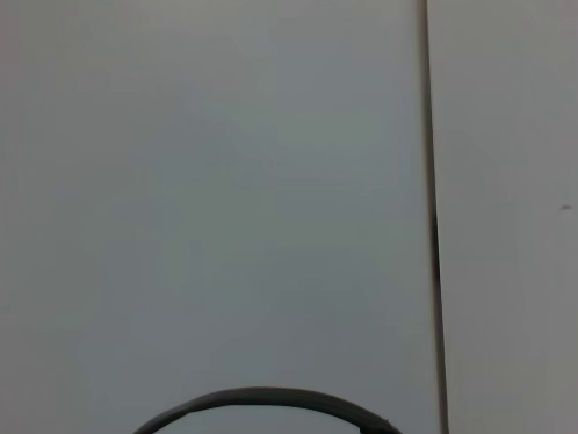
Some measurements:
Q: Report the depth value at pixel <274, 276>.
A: 0.485 m.
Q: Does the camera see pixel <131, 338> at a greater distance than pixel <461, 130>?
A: Yes.
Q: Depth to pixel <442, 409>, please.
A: 0.438 m.
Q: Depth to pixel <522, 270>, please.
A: 0.419 m.
